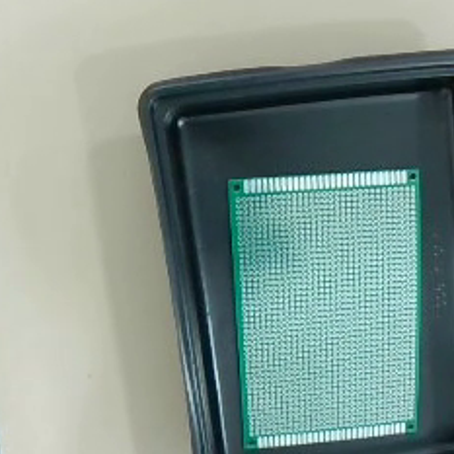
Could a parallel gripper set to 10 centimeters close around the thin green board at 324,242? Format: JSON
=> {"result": true}
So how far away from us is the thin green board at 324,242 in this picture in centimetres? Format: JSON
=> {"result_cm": 28.4}
